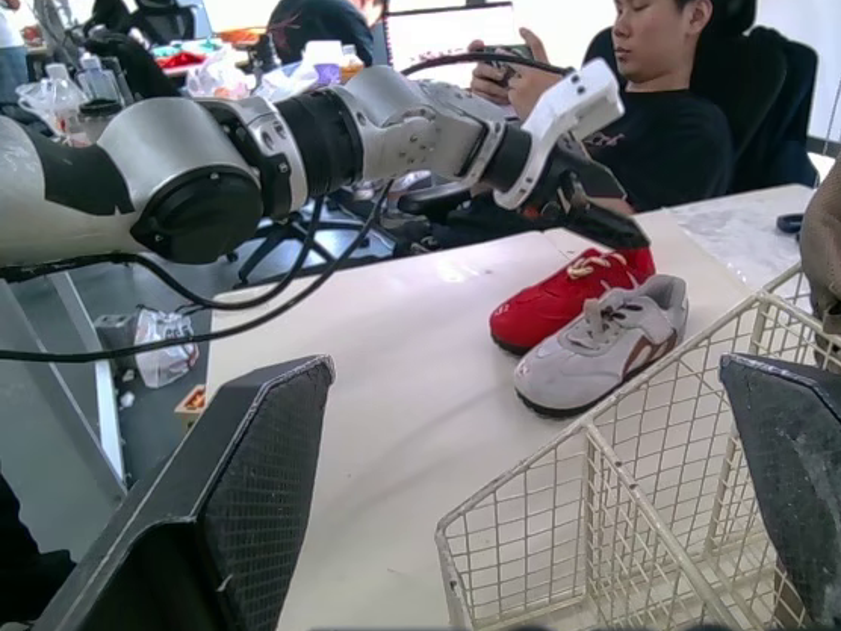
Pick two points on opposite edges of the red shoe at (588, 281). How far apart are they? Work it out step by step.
Physical span: about 15.8 cm
Edge pixels: (493, 339), (645, 248)
Span in pixels = sqrt((645 - 493)^2 + (339 - 248)^2) = 177 px
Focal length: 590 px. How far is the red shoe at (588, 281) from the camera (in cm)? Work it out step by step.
Depth = focal length * physical span / span in pixels = 590 * 15.8 / 177 = 52.7 cm
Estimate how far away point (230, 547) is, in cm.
6.4
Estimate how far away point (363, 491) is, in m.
0.397
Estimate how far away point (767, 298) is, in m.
0.214
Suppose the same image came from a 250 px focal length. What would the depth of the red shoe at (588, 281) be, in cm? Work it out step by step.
Depth = focal length * physical span / span in pixels = 250 * 15.8 / 177 = 22.3 cm
